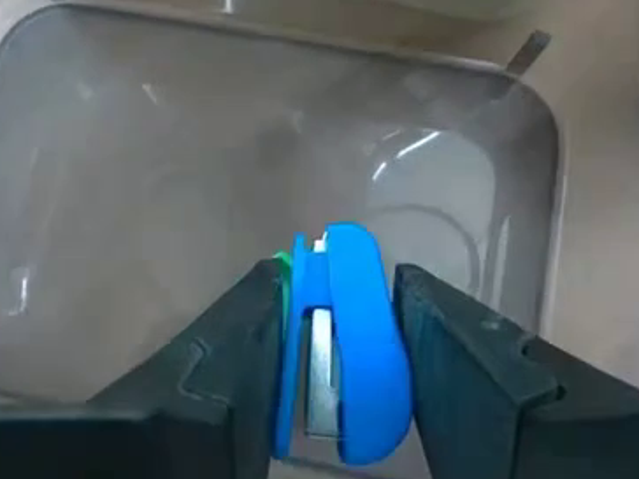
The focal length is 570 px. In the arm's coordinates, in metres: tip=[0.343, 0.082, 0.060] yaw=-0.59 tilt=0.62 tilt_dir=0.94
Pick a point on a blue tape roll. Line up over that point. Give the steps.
Blue tape roll: at (348, 341)
Going straight down, the gripper lands at: (340, 287)
Error right in the image: about -0.001 m
Error up in the image: about -0.011 m
Image right, in the arm's axes = (cos(yaw), sin(yaw)) = (cos(-0.59), sin(-0.59)) = (0.831, -0.556)
Image up, in the arm's axes = (-sin(yaw), cos(yaw)) = (0.556, 0.831)
Move = error right * image right + error up * image up = -0.001 * (0.831, -0.556) + (-0.011) * (0.556, 0.831) = (-0.007, -0.009) m
Target = tip + move = (0.343, 0.082) + (-0.007, -0.009) = (0.336, 0.073) m
Length of the move = sqrt((-0.007)^2 + (-0.009)^2) = 0.011 m
Lined up already (within 0.02 m)? 0.011 < 0.02, so yes
